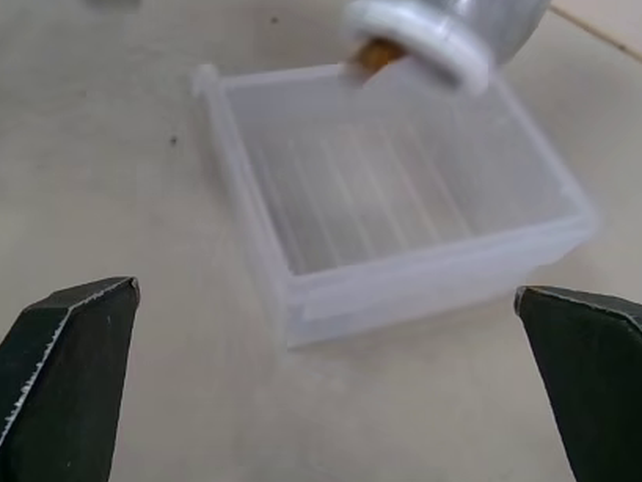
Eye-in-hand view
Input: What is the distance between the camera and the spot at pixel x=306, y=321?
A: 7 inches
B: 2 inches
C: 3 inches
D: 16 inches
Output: A
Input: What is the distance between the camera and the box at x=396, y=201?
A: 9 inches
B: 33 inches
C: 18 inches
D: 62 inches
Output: A
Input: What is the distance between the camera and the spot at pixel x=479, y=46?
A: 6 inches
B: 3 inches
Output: A
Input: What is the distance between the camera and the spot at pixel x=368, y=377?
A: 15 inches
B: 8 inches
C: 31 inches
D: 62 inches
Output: B
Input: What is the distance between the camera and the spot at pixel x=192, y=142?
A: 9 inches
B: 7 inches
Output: A
